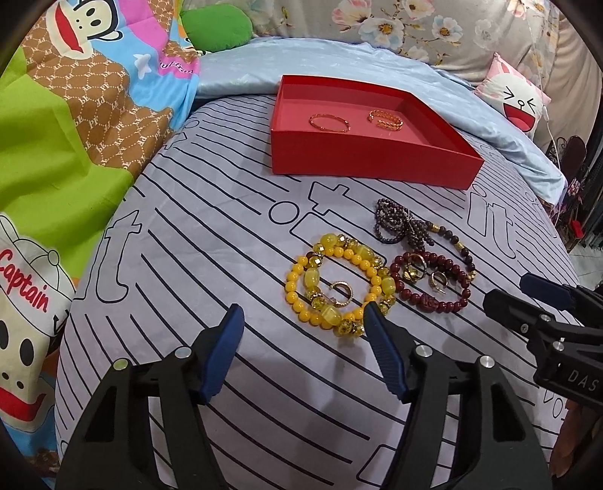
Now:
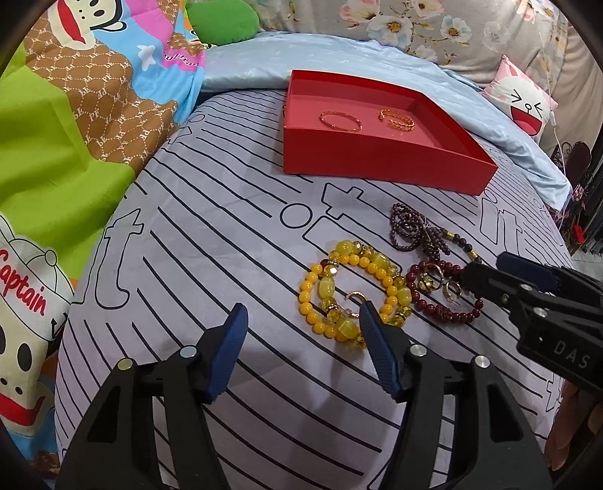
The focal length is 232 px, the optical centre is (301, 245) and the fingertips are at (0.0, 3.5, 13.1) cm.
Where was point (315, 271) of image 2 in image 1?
[301, 263]
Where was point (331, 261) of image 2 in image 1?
[315, 252]
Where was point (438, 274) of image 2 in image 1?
[422, 264]
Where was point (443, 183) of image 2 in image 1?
[430, 179]
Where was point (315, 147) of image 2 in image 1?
[301, 148]
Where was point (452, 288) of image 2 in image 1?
[437, 278]
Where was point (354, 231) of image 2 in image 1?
[339, 225]
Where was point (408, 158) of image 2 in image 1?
[395, 156]
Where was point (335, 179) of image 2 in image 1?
[323, 177]
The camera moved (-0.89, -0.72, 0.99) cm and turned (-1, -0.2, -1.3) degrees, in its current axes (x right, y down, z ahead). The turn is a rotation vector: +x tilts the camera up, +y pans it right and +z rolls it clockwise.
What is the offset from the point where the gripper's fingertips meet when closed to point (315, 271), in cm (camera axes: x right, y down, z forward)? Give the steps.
Match in image 1: (301, 263)
Lens distortion: small
Corrected for the turn = (301, 263) rotated by (1, 0.2, 1.3) degrees = (301, 259)
Disparity in x = 301 − 315 = -14 px
Pixels from centre = 301 − 301 = 0 px
Depth = (focal length × move right − pixels from centre × move ahead) ÷ disparity = (232 × (-0.89) − 0 × 0.99) ÷ (-14) = (-206.48 − 0) ÷ (-14) = -206.48 ÷ (-14) = 14.7 cm
Right of the camera = (x − centre x) × depth ÷ focal length = (315 − 301) × 14.7 ÷ 232 = 0.9 cm
Down from the camera = (y − centre y) × depth ÷ focal length = (271 − 245) × 14.7 ÷ 232 = 1.6 cm
Offset = (right, down, depth) − fingertips = (0.9, 1.6, 14.7) − (0.0, 3.5, 13.1) = (0.9, -1.9, 1.6) cm
Is that point where the fingertips would close? no
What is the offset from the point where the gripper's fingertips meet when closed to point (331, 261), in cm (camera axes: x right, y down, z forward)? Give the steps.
Match in image 1: (315, 252)
Lens distortion: small
Corrected for the turn = (315, 252) rotated by (1, 0.2, 1.3) degrees = (316, 248)
Disparity in x = 316 − 331 = -15 px
Pixels from centre = 316 − 301 = 15 px
Depth = (focal length × move right − pixels from centre × move ahead) ÷ disparity = (232 × (-0.89) − 15 × 0.99) ÷ (-15) = (-206.48 − 14.85) ÷ (-15) = -221.33 ÷ (-15) = 14.8 cm
Right of the camera = (x − centre x) × depth ÷ focal length = (331 − 301) × 14.8 ÷ 232 = 1.9 cm
Down from the camera = (y − centre y) × depth ÷ focal length = (261 − 245) × 14.8 ÷ 232 = 1.0 cm
Offset = (right, down, depth) − fingertips = (1.9, 1.0, 14.8) − (0.0, 3.5, 13.1) = (1.9, -2.5, 1.7) cm
Is that point where the fingertips would close? no
